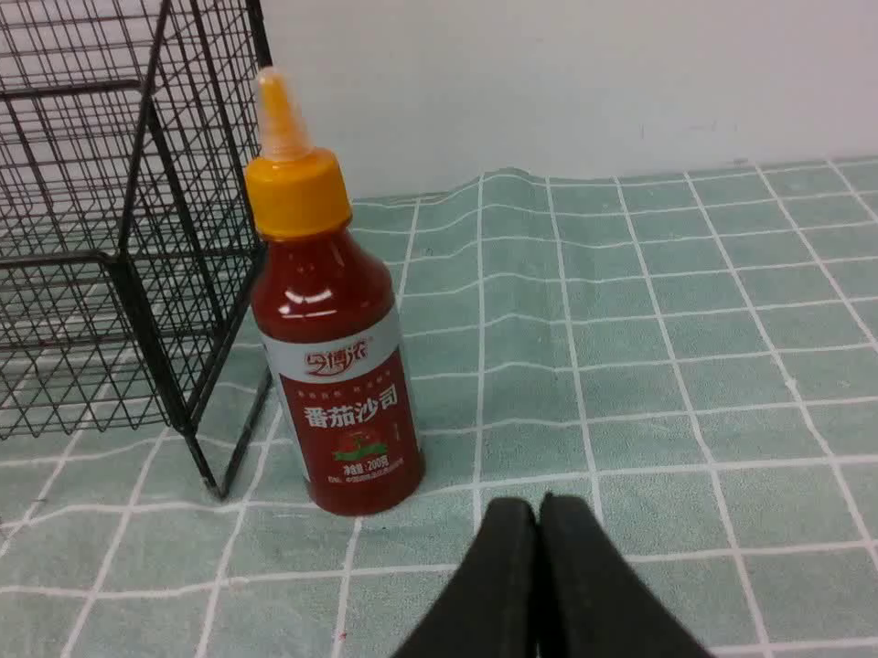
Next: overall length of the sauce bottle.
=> About 17.0 cm.
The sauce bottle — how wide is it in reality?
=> Around 4.9 cm, I'd say.
